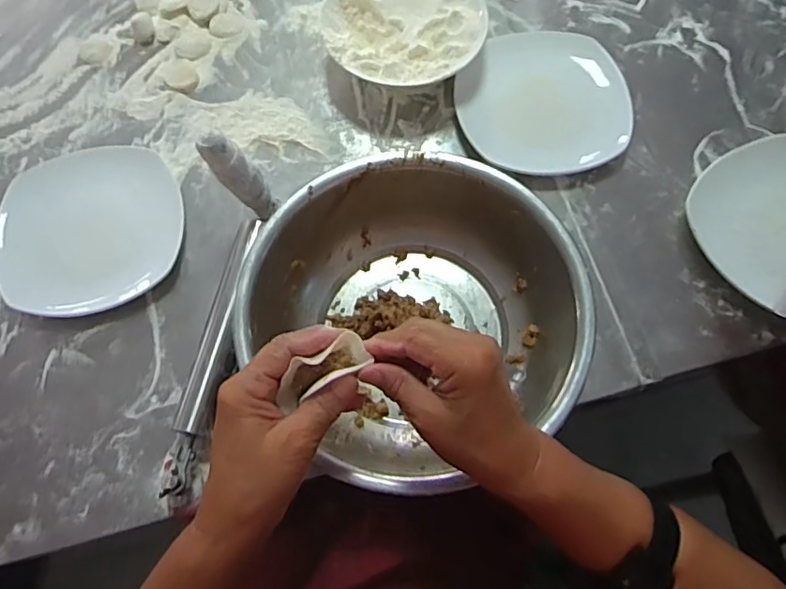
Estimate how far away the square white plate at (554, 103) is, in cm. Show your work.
Opposite edges: (453, 103), (631, 103)
True size ≈ 19.2 cm
Size in pixels = 631 - 453 = 178 px
Focal length ≈ 570 px
Distance = focal length * true size / size in pixels = 570 * 19.2 / 178 = 61.5 cm
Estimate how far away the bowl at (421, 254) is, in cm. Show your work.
Opposite edges: (233, 323), (595, 323)
True size ≈ 31.9 cm
Size in pixels = 595 - 233 = 362 px
Distance = focal length * true size / size in pixels = 570 * 31.9 / 362 = 50.2 cm
